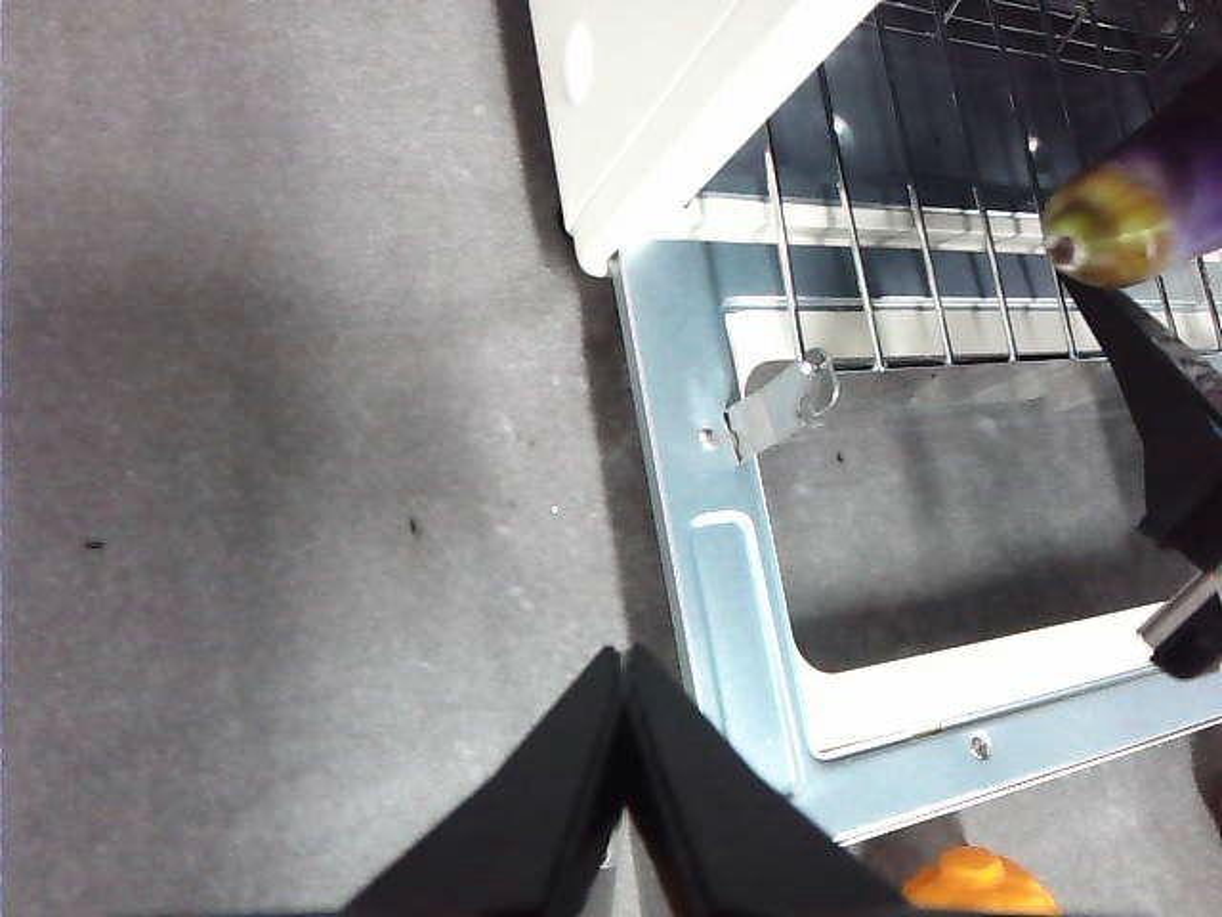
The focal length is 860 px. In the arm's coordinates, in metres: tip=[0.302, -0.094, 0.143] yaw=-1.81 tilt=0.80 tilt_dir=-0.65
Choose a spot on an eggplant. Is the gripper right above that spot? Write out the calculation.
Eggplant: pixel (1142, 211)
Where the gripper would land: (455, 723)
Gap right in the image: about 0.143 m
Gap up in the image: about 0.119 m
Image right, in the arm's axes = (cos(yaw), sin(yaw)) = (cos(-1.81), sin(-1.81)) = (-0.237, -0.972)
Image up, in the arm's axes = (-sin(yaw), cos(yaw)) = (0.972, -0.237)
Move = gap right * image right + gap up * image up = 0.143 * (-0.237, -0.972) + 0.119 * (0.972, -0.237) = (0.082, -0.167) m
New position = tip + move = (0.302, -0.094) + (0.082, -0.167) = (0.384, -0.261) m
Distance to move = sqrt(0.082^2 + (-0.167)^2) = 0.186 m
Lined up (within 0.02 m)? 0.186 >= 0.02, so no
